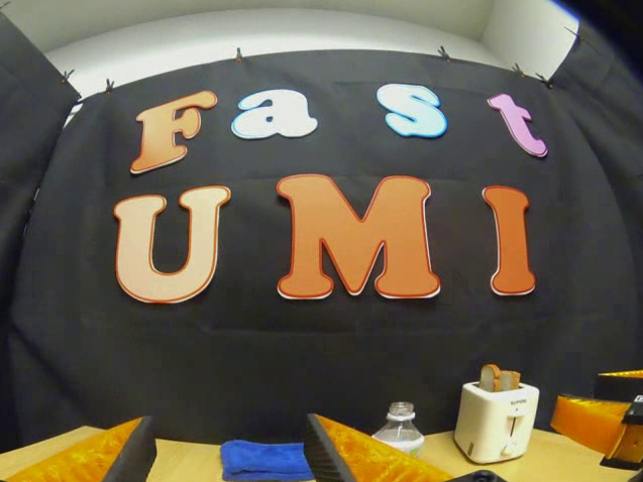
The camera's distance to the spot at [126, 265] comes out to 67.7 centimeters.
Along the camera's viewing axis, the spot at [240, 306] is 66.0 centimeters out.
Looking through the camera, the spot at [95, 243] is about 69.7 centimeters away.
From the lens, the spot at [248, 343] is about 63.3 centimeters away.
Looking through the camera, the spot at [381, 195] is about 76.4 centimeters away.
